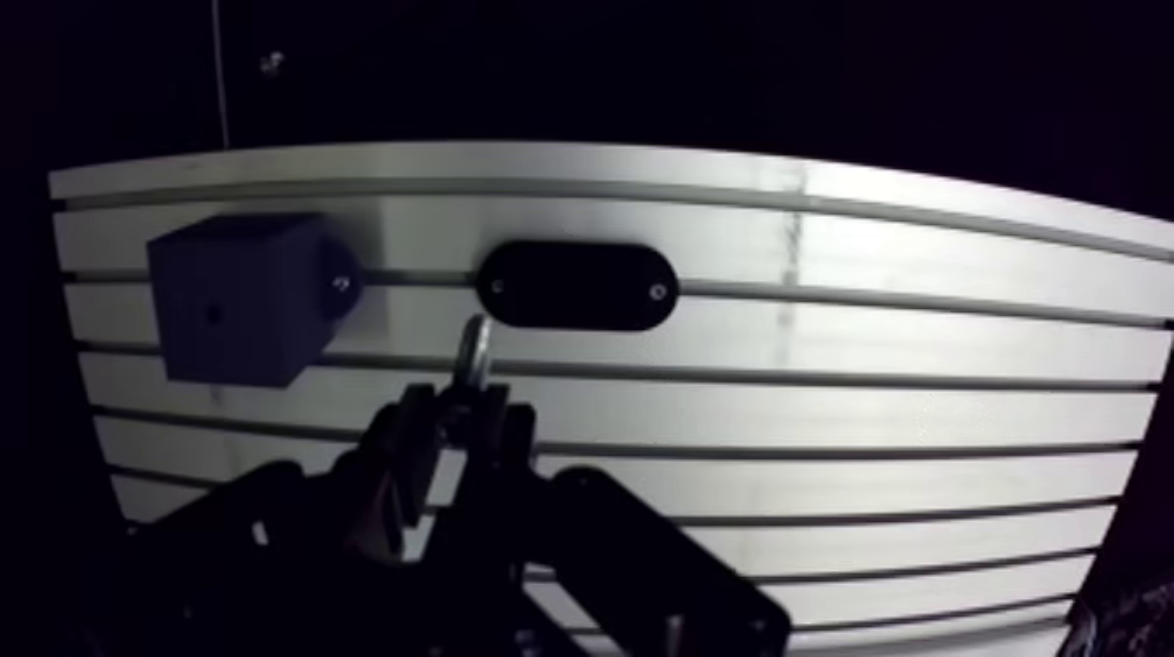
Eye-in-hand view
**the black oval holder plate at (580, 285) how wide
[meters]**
Approx. 0.044 m.

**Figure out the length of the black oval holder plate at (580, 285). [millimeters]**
Approx. 105 mm.

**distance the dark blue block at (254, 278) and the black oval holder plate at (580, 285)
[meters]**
Approx. 0.163 m.

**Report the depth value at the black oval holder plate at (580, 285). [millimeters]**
Approx. 343 mm.

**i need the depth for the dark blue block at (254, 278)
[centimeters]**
Approx. 28.3 cm.

